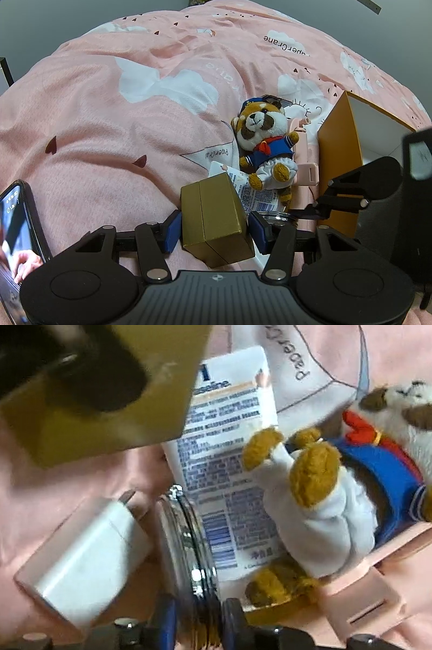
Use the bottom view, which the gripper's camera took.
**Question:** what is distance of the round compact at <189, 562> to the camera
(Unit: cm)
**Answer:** Looks like 14.2 centimeters.

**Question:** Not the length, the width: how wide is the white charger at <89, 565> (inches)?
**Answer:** Looks like 1.6 inches.

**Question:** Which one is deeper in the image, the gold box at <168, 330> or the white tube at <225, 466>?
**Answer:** It's the white tube.

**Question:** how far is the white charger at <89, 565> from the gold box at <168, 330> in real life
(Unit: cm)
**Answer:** About 10.5 centimeters.

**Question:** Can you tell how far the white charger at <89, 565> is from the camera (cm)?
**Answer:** Estimated at 18.1 centimeters.

